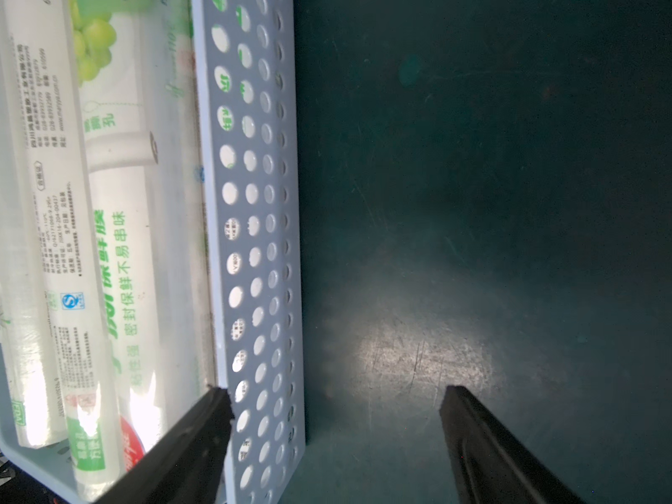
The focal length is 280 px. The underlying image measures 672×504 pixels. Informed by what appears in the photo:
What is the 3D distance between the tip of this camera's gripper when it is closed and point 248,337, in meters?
0.060

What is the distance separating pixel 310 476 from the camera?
215 mm

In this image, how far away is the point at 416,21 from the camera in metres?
0.150

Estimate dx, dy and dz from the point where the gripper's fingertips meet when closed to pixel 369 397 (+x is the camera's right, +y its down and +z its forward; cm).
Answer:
(2.0, 4.0, 9.3)

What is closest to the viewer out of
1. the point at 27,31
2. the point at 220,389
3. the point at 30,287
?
the point at 220,389

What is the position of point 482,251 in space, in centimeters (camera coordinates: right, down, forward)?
(7.8, 0.0, 15.3)

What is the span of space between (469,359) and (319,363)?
0.095 m

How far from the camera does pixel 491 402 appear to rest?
0.162 meters

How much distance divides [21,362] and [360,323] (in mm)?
237

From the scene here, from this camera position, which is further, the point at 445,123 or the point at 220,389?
the point at 445,123

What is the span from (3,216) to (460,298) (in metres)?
0.286

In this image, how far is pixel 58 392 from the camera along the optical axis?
0.202m

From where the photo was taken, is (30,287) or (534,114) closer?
(534,114)

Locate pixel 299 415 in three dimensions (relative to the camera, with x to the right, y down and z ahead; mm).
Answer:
(-26, 106, 197)

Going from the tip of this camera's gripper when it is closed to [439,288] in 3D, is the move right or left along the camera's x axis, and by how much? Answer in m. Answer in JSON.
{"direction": "right", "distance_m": 0.057}

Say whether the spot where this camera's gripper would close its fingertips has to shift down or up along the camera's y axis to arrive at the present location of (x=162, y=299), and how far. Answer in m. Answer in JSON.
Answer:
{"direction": "up", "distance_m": 0.028}

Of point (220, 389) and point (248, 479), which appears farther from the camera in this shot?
point (248, 479)

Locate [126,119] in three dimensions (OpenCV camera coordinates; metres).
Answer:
(-0.093, -0.055, 0.121)

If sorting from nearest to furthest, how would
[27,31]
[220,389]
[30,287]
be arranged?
1. [220,389]
2. [27,31]
3. [30,287]

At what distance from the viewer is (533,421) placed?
15.5cm

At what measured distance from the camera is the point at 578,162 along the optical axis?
0.134 metres

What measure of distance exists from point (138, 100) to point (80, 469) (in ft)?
0.651

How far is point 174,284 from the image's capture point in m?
0.140

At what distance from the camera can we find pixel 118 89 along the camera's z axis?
0.390ft

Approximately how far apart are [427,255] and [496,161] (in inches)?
2.20

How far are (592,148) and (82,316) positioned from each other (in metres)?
0.266

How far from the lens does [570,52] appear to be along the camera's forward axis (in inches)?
5.10
